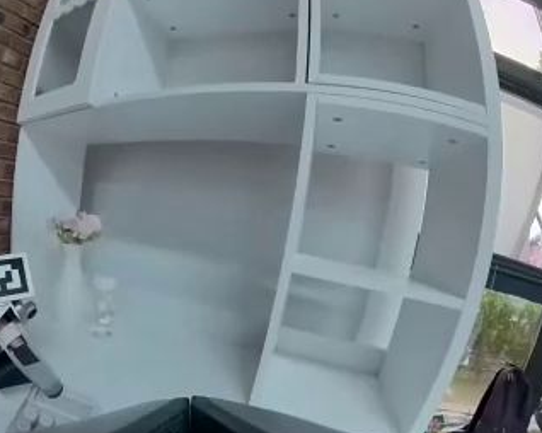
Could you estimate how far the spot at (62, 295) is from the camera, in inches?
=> About 17.7 inches.
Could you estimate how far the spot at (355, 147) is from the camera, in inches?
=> About 20.9 inches.
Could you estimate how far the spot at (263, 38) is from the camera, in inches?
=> About 26.0 inches.
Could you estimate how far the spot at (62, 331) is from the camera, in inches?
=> About 16.1 inches.
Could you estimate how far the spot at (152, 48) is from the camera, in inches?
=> About 23.5 inches.
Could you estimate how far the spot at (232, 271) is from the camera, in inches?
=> About 27.7 inches.
